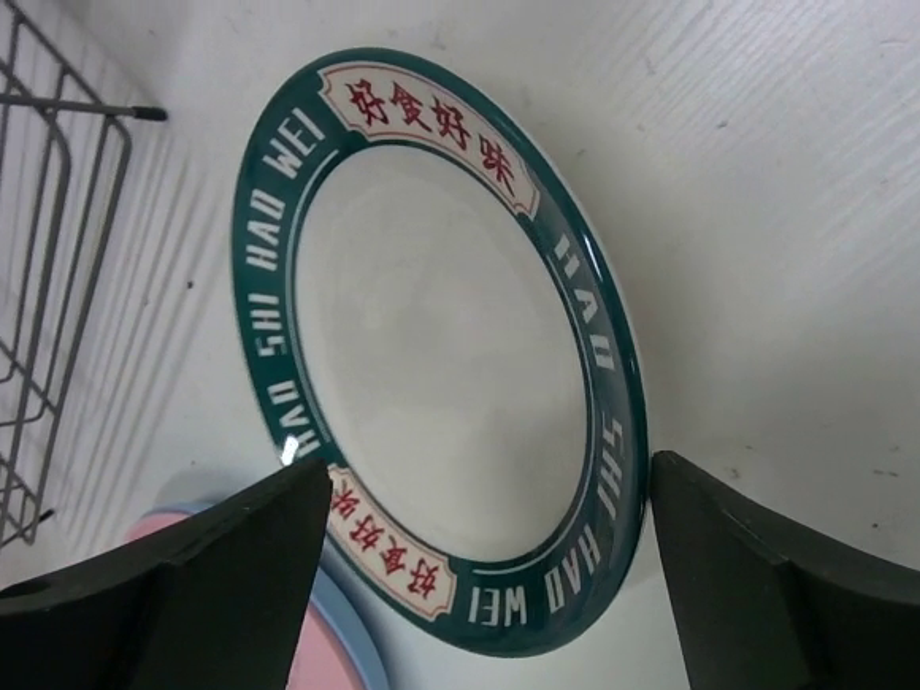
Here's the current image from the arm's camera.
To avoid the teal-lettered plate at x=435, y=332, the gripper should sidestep right.
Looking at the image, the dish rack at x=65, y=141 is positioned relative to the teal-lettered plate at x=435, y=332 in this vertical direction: up.
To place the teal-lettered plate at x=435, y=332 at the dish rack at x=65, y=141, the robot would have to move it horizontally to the left in the image.
